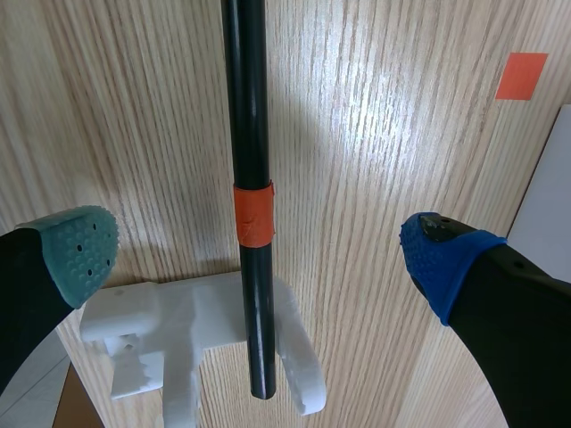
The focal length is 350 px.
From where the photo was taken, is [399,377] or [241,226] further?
[399,377]

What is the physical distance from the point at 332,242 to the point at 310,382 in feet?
0.21

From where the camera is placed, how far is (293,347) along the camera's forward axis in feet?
0.44

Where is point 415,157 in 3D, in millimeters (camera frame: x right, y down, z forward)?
(54, -24, 152)

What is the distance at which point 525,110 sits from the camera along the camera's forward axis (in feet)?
0.51

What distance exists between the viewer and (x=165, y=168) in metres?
0.12

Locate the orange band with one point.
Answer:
[252, 216]

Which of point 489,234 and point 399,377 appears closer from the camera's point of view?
point 489,234

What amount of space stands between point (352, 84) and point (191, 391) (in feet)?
0.41

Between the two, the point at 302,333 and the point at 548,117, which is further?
the point at 548,117

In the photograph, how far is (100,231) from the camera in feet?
0.32

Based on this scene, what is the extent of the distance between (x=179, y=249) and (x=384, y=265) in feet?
0.34

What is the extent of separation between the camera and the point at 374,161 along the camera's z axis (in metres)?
0.15

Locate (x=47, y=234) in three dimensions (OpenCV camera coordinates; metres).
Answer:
(-0.057, 0.005, 0.081)

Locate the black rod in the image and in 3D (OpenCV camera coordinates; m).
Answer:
(245, 107), at (-0.012, -0.027, 0.091)

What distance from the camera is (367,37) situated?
4.72 inches

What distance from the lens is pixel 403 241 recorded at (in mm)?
105

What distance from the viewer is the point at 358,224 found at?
0.16 metres

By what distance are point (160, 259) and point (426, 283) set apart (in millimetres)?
104
